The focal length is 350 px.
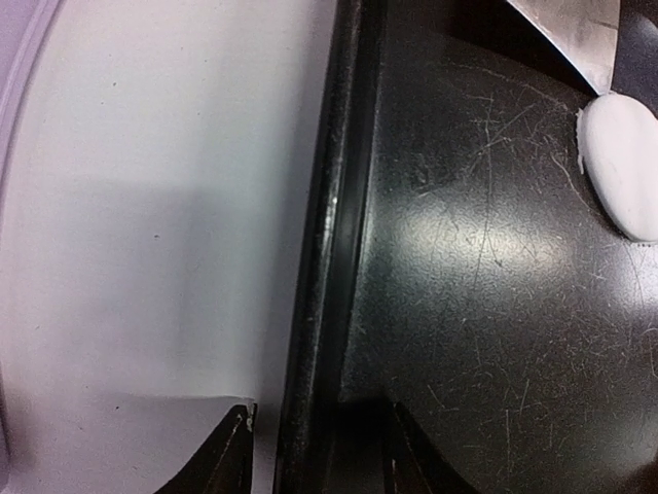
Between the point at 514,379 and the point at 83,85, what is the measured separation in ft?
0.581

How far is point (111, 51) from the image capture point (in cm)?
9.7

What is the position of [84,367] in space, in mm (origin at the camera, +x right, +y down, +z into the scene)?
(-79, 42, 94)

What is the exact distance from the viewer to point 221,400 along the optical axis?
0.095 m

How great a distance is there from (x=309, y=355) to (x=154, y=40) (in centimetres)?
11.0

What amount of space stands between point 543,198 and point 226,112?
0.102m

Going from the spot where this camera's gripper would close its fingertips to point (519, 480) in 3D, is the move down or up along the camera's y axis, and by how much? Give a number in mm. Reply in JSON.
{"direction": "down", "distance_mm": 36}

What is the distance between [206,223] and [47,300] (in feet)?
0.217

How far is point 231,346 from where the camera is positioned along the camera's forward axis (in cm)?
9.5

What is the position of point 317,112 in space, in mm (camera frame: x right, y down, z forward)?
(-1, -37, 97)

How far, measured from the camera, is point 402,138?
9.6 centimetres

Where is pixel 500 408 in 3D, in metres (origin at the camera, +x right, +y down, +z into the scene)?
(0.059, 0.054, 0.095)

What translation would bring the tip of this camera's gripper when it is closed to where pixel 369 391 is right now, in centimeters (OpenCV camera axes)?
(1.5, -1.0, 0.1)

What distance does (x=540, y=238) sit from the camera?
9.6 cm

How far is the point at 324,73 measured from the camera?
97mm

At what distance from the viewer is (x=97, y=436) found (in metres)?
0.094

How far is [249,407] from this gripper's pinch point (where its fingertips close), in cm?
2.1

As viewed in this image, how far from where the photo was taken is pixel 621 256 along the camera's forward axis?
0.096m

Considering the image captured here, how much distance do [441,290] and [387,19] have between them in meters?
0.087

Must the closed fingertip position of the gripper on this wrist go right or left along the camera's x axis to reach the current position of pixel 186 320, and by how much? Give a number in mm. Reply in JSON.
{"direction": "left", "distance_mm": 38}

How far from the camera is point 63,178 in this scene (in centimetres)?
9.5

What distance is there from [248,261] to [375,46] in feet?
0.245
